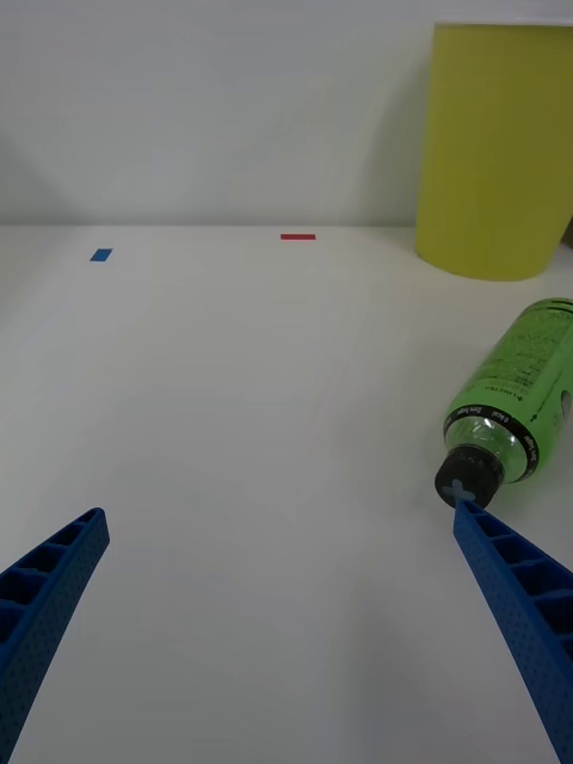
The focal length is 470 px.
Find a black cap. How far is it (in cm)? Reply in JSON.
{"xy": [476, 473], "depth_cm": 24.5}
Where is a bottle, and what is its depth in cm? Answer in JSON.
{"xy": [513, 412], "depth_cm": 25.8}
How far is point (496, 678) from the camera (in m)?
0.206
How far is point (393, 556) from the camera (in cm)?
25.3
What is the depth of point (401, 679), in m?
0.206
